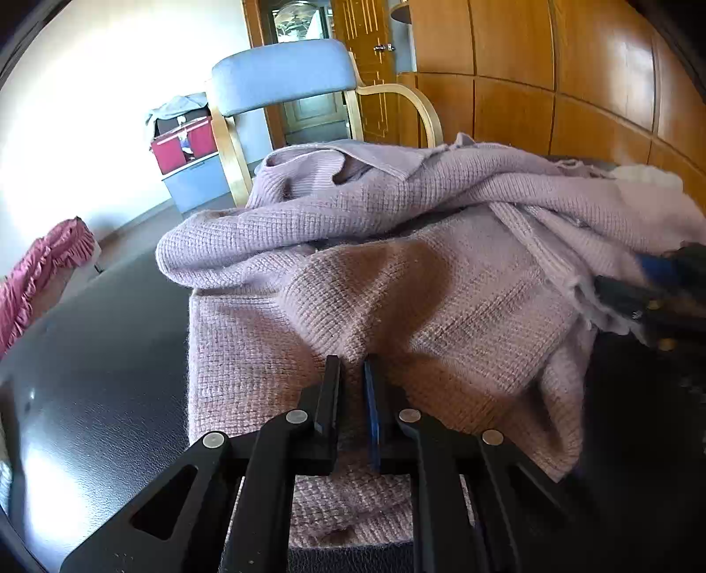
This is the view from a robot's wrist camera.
The camera sees pixel (x=291, y=113) at a depth of 259.4 cm.
The camera's distance to the mauve knitted sweater @ (x=397, y=273) comes out to 13.1 cm.
Pixel (x=451, y=303) sits 12.8 cm from the camera.
Relative to the camera, pixel (x=144, y=131) sits at a depth of 130.9 cm.
Seen from the camera, pixel (x=183, y=263) lies at a depth of 14.9 cm.
The direct distance between the mauve knitted sweater @ (x=397, y=273) and pixel (x=140, y=140) works out to 246.5 cm.
